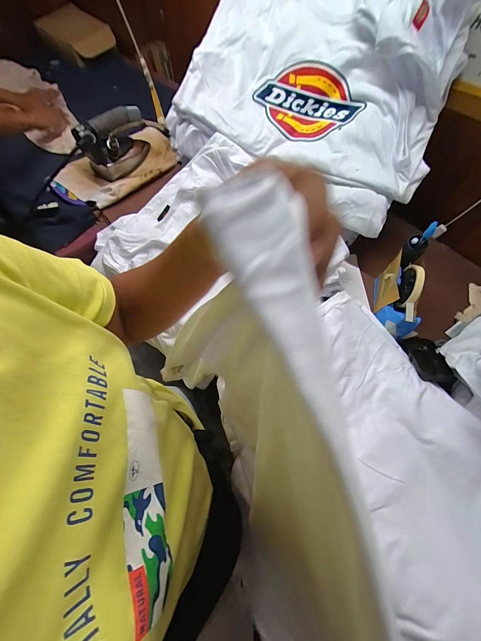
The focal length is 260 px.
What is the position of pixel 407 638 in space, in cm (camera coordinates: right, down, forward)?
(20.7, 39.5, 32.3)

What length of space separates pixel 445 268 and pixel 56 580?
2.616ft

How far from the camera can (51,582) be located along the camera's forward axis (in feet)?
0.445

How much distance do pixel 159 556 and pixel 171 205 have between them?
1.934 feet

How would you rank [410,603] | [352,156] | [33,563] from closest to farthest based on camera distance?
[33,563], [410,603], [352,156]

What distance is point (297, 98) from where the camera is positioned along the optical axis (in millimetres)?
585

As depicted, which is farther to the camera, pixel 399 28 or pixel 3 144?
pixel 3 144

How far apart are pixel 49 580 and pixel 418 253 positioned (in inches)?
25.64

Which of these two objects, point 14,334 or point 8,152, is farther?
point 8,152

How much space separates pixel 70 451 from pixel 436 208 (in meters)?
0.931

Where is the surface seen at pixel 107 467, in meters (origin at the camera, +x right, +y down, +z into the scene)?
(-0.092, 0.101, 0.179)

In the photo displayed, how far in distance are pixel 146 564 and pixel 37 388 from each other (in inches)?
5.43

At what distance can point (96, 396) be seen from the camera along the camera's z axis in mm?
187

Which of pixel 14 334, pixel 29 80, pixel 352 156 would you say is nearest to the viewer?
pixel 14 334

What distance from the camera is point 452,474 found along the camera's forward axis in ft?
1.246

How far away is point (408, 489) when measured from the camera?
1.251 ft

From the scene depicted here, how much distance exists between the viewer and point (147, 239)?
56.4 centimetres

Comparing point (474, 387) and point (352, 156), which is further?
point (352, 156)

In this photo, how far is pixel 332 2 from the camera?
506 millimetres

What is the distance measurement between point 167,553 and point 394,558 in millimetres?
335

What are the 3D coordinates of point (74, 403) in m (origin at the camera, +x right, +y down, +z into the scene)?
(-0.110, 0.055, 0.173)

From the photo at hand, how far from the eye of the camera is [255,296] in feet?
0.301

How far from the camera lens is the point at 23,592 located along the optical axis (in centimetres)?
12.4
